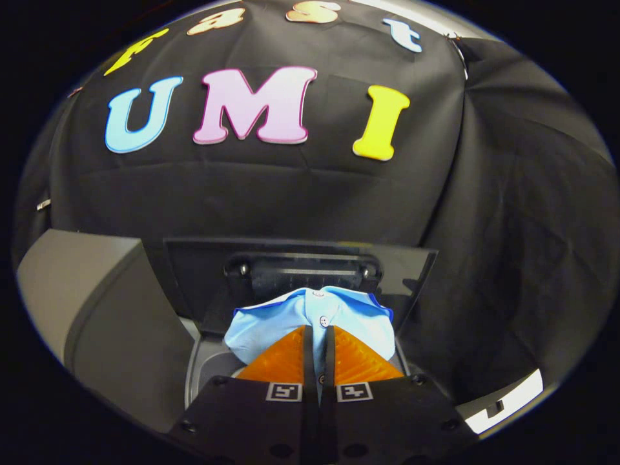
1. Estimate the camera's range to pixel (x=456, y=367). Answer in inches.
~21.3 inches
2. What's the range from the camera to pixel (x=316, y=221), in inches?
~28.3 inches
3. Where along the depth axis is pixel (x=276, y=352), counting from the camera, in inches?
~3.8 inches
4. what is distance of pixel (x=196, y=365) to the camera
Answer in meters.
~0.355 meters
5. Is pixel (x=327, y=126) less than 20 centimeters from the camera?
no
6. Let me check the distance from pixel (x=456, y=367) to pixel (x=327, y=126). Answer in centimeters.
~116.1 centimeters
